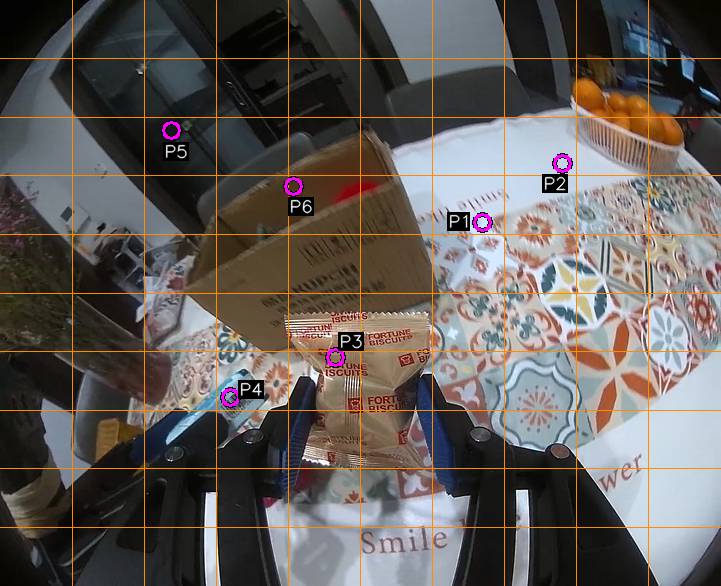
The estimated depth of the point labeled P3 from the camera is 11.3 centimeters.
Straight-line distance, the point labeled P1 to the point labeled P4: 34.0 centimeters.
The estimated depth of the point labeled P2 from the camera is 32.6 centimeters.
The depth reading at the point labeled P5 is 101.0 centimeters.
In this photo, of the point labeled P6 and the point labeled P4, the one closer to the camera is the point labeled P4.
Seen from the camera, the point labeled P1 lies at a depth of 32.8 centimeters.
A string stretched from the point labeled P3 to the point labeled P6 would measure 27.3 centimeters.
